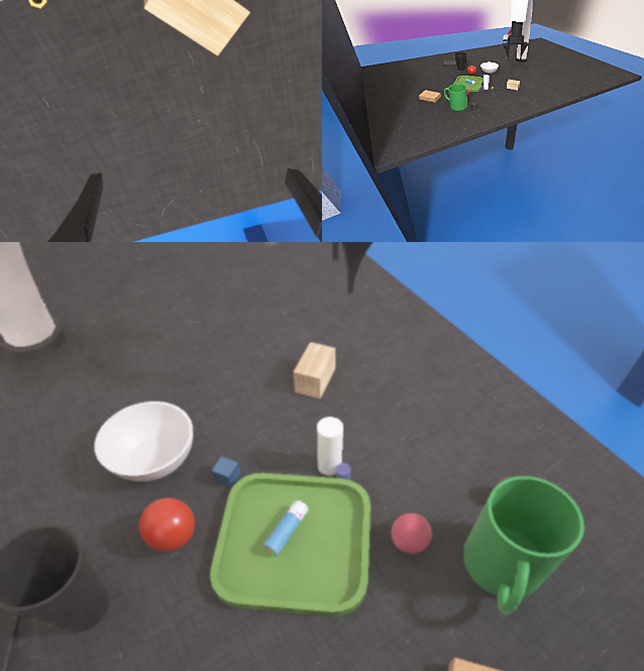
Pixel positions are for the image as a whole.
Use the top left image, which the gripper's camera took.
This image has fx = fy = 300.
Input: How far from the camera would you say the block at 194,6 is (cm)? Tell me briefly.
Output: The camera sees the block at 194,6 at a depth of 20.3 cm.
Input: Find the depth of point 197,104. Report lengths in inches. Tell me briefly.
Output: Seen from the camera, point 197,104 lies at a depth of 11.3 in.
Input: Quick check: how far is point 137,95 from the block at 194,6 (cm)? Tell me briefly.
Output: A string stretched from point 137,95 to the block at 194,6 would measure 10.5 cm.
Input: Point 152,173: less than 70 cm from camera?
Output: Yes
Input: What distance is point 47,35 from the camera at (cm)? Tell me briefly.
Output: Along the camera's viewing axis, point 47,35 is 24.7 cm out.
